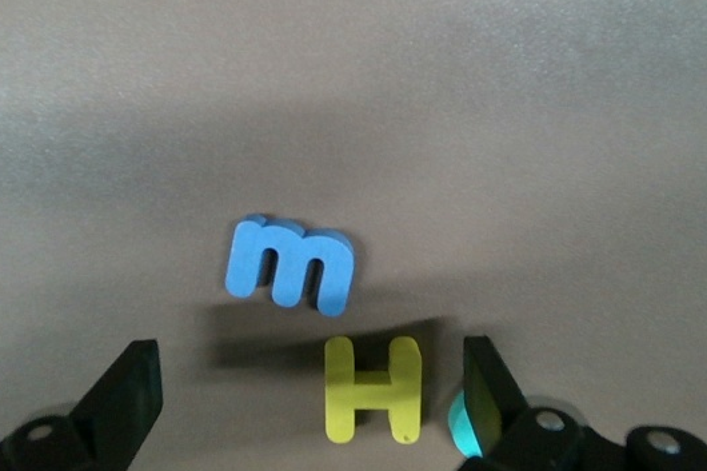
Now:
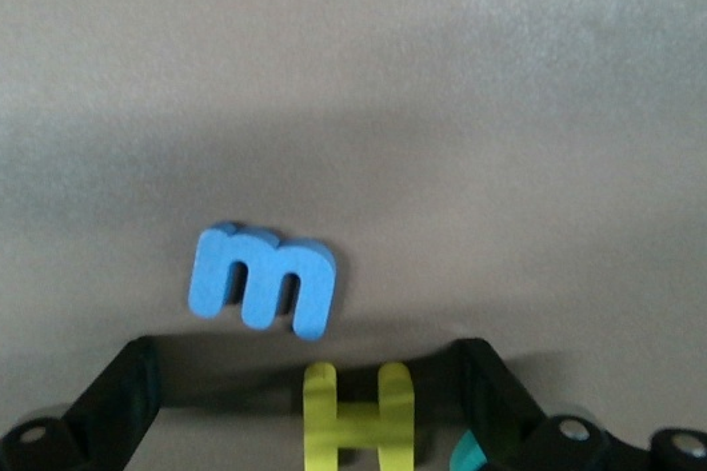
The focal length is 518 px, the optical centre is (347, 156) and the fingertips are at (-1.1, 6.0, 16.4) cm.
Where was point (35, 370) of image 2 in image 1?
[84, 343]
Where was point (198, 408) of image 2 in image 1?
[232, 373]
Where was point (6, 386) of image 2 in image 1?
[45, 358]
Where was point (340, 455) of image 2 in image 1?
[357, 416]
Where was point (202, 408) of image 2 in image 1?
[236, 373]
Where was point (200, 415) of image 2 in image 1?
[235, 379]
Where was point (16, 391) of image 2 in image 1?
[58, 362]
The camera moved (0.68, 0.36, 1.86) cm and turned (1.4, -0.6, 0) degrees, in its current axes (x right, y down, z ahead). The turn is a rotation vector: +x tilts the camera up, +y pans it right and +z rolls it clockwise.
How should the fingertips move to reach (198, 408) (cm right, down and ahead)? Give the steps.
In image 1: (232, 373)
Lens distortion: small
With the camera's turn undone = (232, 373) rotated by (-1.4, 0.6, 0) degrees = (236, 388)
Parallax in x = 236 − 198 = 38 px
Pixels from centre = 236 − 347 = -111 px
Depth = (focal length × move right − pixels from centre × move ahead) / parallax = (518 × 0.68 − (-111) × 1.86) / 38 = (352.24 − (-206.46)) / 38 = 558.7 / 38 = 14.7 cm
Right of the camera = (x − centre x) × depth / focal length = (198 − 347) × 14.7 / 518 = -4.2 cm
Down from the camera = (y − centre y) × depth / focal length = (408 − 156) × 14.7 / 518 = 7.2 cm
Offset = (right, down, depth) − fingertips = (-4.2, 7.2, 14.7) − (-1.1, 6.0, 16.4) = (-3.1, 1.2, -1.7) cm
Between the fingers? maybe
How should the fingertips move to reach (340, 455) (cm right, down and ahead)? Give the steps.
In image 1: (357, 416)
Lens distortion: small
With the camera's turn undone = (357, 416) rotated by (-1.4, 0.6, 0) degrees = (363, 432)
Parallax in x = 363 − 340 = 23 px
Pixels from centre = 363 − 347 = 16 px
Depth = (focal length × move right − pixels from centre × move ahead) / parallax = (518 × 0.68 − 16 × 1.86) / 23 = (352.24 − 29.76) / 23 = 322.48 / 23 = 14.0 cm
Right of the camera = (x − centre x) × depth / focal length = (340 − 347) × 14.0 / 518 = -0.2 cm
Down from the camera = (y − centre y) × depth / focal length = (455 − 156) × 14.0 / 518 = 8.1 cm
Offset = (right, down, depth) − fingertips = (-0.2, 8.1, 14.0) − (-1.1, 6.0, 16.4) = (0.9, 2.1, -2.4) cm
Between the fingers? no
